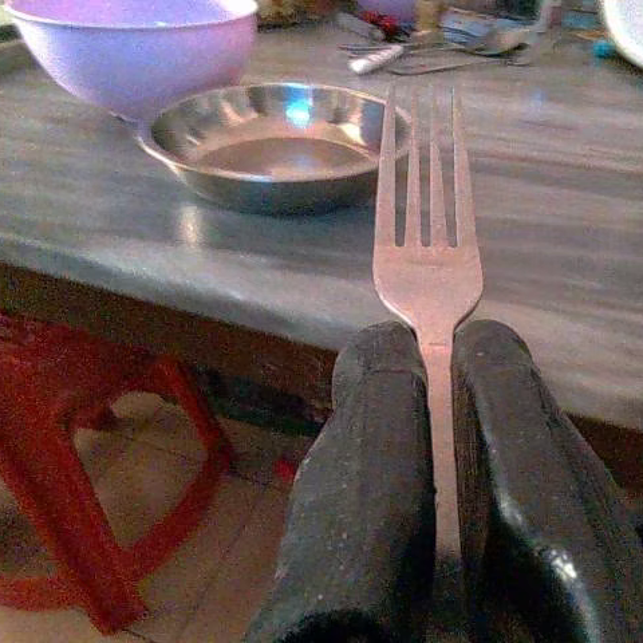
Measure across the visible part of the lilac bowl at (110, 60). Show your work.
True size: about 12.2 cm
Edge pixels: (36, 60), (247, 60)
Size in the image = 247 - 36 = 211 px
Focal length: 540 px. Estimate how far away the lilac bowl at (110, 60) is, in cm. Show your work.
Distance from the camera = focal length * true size / size in the image = 540 * 12.2 / 211 = 31.2 cm
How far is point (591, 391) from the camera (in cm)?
20.0
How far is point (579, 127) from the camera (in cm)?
41.8
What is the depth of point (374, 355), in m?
0.083
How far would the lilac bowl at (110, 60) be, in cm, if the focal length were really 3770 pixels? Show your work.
Distance from the camera = focal length * true size / size in the image = 3770 * 12.2 / 211 = 218.0 cm
